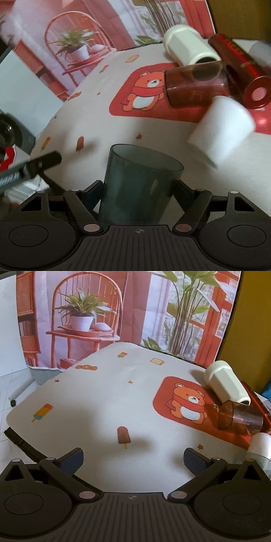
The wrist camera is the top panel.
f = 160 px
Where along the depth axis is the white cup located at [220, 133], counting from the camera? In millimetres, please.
143

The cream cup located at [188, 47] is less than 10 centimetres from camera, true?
No.

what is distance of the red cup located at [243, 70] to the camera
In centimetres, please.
17.1

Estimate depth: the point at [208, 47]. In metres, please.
0.218

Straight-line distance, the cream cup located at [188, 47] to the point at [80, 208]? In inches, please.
11.0

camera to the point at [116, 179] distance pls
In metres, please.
0.107

